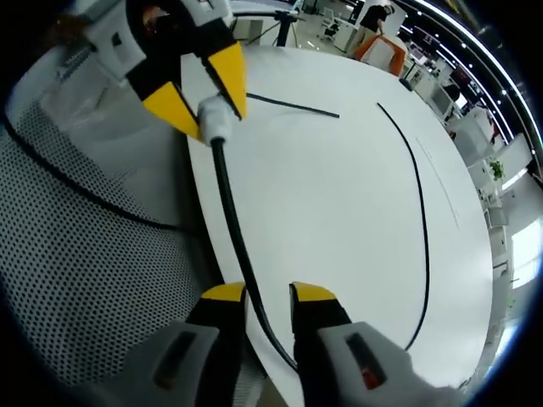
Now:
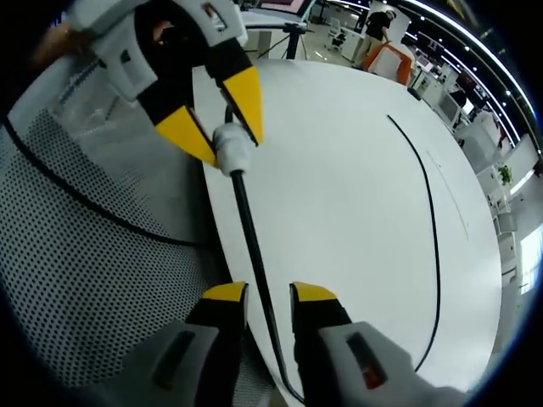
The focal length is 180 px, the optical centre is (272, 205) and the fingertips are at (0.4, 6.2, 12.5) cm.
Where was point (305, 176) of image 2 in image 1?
[292, 160]
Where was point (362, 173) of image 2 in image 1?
[350, 159]
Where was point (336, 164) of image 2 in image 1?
[324, 150]
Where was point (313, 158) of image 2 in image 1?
[301, 143]
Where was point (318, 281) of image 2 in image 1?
[312, 278]
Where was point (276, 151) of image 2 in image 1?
[264, 135]
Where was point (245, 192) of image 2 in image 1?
[224, 164]
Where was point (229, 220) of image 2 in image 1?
[215, 206]
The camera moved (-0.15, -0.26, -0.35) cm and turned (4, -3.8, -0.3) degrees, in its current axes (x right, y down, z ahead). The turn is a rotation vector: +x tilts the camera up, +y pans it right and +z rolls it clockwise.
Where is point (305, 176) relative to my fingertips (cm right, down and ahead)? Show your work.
Same point in image 1: (292, 160)
Lens distortion: small
Corrected for the turn = (292, 160) rotated by (-4, 3.8, 0.3) degrees = (304, 173)
Parallax in y = 173 - 176 = -3 px, too small to triangulate
Depth by eye ~ 24.8 cm
Right of the camera = (x - centre x) * depth / focal length = (305 - 272) * 24.8 / 180 = 4.5 cm
Down from the camera = (y - centre y) * depth / focal length = (176 - 205) * 24.8 / 180 = -4.0 cm
Offset = (right, down, depth) - fingertips = (4.5, -4.0, 24.8) - (0.4, 6.2, 12.5) = (4.1, -10.2, 12.3) cm
Between the fingers? no
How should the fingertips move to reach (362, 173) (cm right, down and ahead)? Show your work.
Same point in image 1: (350, 159)
Lens distortion: small
Corrected for the turn = (350, 159) rotated by (-4, 3.8, 0.3) degrees = (363, 171)
Parallax in y = 171 - 173 = -2 px, too small to triangulate
Depth by eye ~ 26.8 cm
Right of the camera ~ 15.0 cm
Down from the camera ~ -5.4 cm
Offset = (right, down, depth) - fingertips = (15.0, -5.4, 26.8) - (0.4, 6.2, 12.5) = (14.6, -11.6, 14.3) cm
Between the fingers? no
